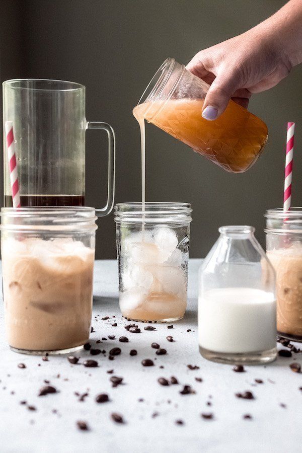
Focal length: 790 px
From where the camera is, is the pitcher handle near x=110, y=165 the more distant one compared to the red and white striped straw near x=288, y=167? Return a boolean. True
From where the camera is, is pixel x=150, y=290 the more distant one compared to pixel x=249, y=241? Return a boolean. True
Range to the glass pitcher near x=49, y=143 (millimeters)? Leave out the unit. 848
